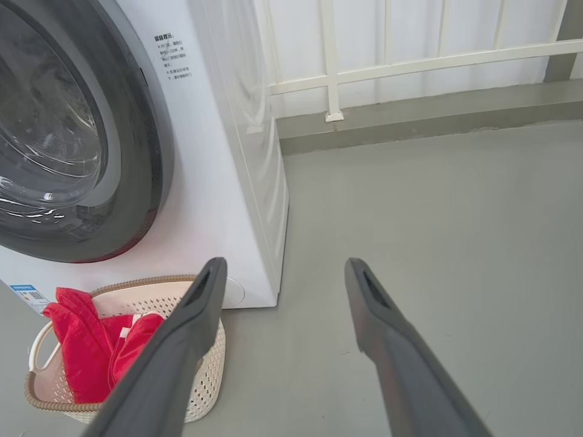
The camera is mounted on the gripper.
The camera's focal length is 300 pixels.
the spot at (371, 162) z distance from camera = 1105 millimetres
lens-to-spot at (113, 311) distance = 567 millimetres
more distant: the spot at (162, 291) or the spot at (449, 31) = the spot at (449, 31)
